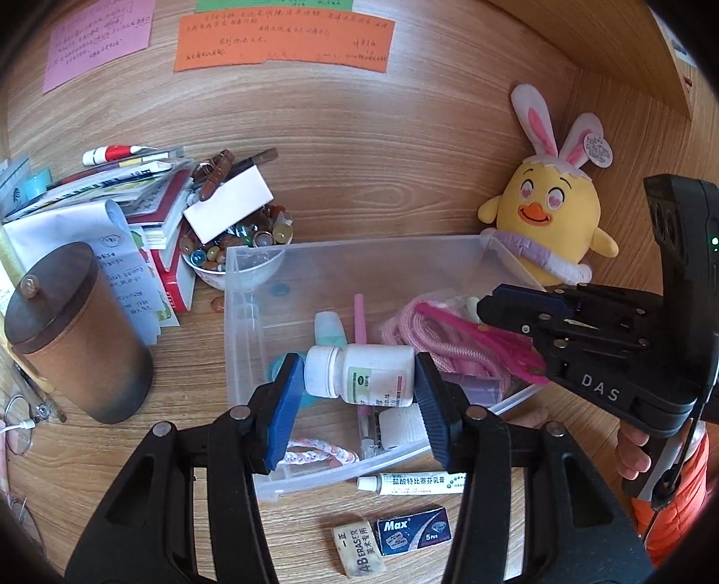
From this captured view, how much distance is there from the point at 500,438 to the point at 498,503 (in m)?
0.024

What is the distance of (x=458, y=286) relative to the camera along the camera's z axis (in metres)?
0.300

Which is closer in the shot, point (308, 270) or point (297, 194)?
point (308, 270)

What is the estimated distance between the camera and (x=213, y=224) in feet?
0.649

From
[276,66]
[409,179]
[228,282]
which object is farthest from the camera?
[409,179]

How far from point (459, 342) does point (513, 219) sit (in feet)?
0.681

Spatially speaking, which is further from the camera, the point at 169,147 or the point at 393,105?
the point at 393,105

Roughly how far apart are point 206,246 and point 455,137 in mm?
305

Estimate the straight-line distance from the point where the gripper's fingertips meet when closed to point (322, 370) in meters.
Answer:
0.022

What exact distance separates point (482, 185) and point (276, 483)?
1.358 ft

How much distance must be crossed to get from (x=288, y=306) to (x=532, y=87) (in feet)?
1.307

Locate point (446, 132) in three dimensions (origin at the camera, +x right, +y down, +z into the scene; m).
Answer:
(0.105, -0.192, 0.284)

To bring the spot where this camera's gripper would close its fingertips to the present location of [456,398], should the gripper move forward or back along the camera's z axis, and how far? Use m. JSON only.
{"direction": "back", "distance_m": 0.045}

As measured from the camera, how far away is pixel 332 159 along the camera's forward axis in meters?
0.271

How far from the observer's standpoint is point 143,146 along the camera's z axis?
17.9 centimetres

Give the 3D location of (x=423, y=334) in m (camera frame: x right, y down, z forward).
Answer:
(0.050, 0.035, 0.213)

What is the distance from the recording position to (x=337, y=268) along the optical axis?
0.226 meters

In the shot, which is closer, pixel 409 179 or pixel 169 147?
pixel 169 147

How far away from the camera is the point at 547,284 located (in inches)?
11.74

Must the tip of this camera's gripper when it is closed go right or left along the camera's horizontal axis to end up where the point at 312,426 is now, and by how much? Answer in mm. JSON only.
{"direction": "left", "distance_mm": 33}

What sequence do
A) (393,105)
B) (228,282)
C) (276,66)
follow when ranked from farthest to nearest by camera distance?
(393,105)
(276,66)
(228,282)

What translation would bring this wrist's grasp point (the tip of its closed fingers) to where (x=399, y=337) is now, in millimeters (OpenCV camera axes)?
(32, 3, 86)

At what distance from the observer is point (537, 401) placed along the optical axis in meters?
0.207

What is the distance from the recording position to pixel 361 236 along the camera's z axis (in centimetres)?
35.1

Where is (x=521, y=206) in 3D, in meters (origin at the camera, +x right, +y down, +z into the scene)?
(0.206, -0.107, 0.297)

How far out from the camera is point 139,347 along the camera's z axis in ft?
0.517

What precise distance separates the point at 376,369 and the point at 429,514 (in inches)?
4.74
